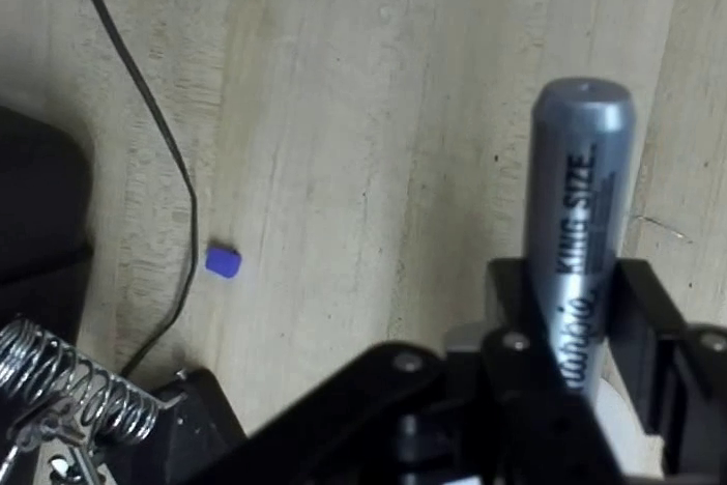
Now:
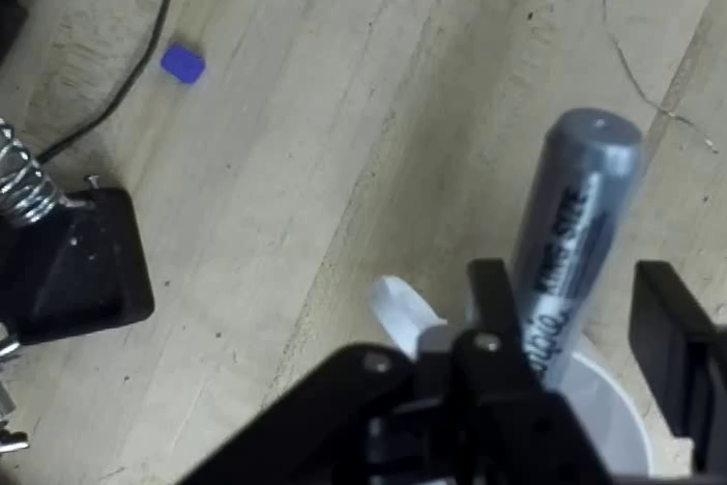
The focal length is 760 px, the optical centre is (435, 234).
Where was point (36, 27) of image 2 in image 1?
[103, 254]
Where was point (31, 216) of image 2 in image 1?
[142, 433]
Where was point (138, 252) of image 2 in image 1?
[231, 417]
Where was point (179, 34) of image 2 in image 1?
[214, 235]
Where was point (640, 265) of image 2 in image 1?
moved
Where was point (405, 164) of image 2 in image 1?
[423, 304]
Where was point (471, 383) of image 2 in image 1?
on the gripper
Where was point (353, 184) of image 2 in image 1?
[386, 330]
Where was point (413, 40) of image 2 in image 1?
[403, 200]
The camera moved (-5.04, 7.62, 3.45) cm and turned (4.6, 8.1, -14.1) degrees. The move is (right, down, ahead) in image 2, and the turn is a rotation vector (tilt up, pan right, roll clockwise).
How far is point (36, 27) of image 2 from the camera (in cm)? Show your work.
In image 1: (103, 254)
Lens distortion: small
Without the rotation = (103, 254) rotated by (-4.6, -8.1, 14.1) degrees = (-36, 217)
Shift in y = 217 − 27 = 190 px
Pixels from centre = 217 − 234 = -17 px
Depth = (focal length × move down − pixels from centre × move ahead) ÷ shift = (760 × 7.62 − (-17) × 3.45) ÷ 190 = (5791.2 − (-58.65)) ÷ 190 = 5849.85 ÷ 190 = 30.8 cm
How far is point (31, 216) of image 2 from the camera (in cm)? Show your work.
In image 1: (142, 433)
Lens distortion: small
Without the rotation = (142, 433) rotated by (-4.6, -8.1, 14.1) degrees = (-50, 417)
Shift in y = 417 − 216 = 201 px
Pixels from centre = 417 − 234 = 183 px
Depth = (focal length × move down − pixels from centre × move ahead) ÷ shift = (760 × 7.62 − 183 × 3.45) ÷ 201 = (5791.2 − 631.35) ÷ 201 = 5159.85 ÷ 201 = 25.7 cm
